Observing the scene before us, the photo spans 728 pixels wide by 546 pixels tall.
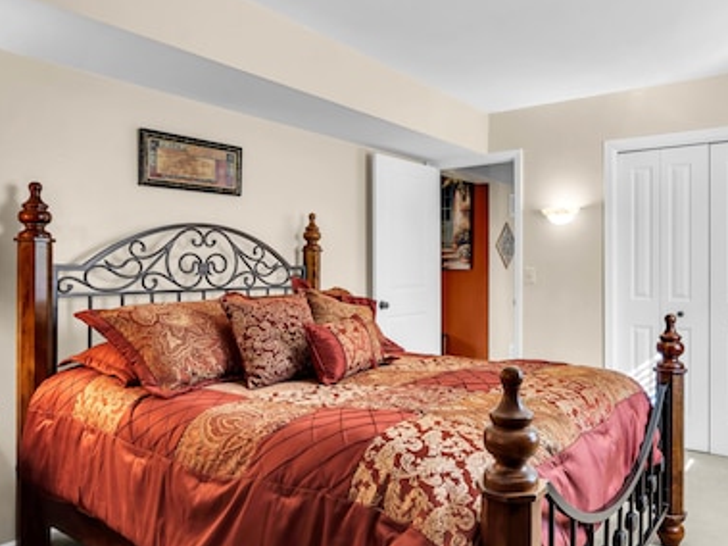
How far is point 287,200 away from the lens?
3821mm

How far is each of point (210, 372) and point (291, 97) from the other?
1535mm

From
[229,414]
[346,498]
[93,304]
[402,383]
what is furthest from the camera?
[93,304]

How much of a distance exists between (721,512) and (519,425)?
231cm

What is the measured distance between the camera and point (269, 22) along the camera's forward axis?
2.93m

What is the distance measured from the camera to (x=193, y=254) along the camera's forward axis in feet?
11.0

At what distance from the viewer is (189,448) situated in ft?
6.38

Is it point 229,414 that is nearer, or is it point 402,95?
point 229,414

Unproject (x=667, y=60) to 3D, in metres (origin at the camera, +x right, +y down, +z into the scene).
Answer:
(1.83, -1.28, 3.24)

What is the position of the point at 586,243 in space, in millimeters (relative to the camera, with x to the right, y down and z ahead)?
(1648, -218, 4084)

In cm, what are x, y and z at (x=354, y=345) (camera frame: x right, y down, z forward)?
(-3, 32, 265)

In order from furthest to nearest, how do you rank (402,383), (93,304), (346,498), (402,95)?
(402,95) → (93,304) → (402,383) → (346,498)

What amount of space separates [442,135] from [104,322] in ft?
8.31

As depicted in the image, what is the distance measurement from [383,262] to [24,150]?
2.29 metres

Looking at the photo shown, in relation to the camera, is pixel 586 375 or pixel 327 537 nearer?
pixel 327 537

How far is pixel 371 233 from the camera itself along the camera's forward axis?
4288 mm

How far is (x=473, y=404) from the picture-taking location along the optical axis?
1923 mm

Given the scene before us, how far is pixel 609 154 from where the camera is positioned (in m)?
3.93

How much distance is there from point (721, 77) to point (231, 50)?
3.00 meters

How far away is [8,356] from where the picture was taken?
2.77 meters

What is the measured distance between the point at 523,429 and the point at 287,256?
279 centimetres

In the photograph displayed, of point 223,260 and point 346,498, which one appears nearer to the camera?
point 346,498

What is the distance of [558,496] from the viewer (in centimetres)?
140
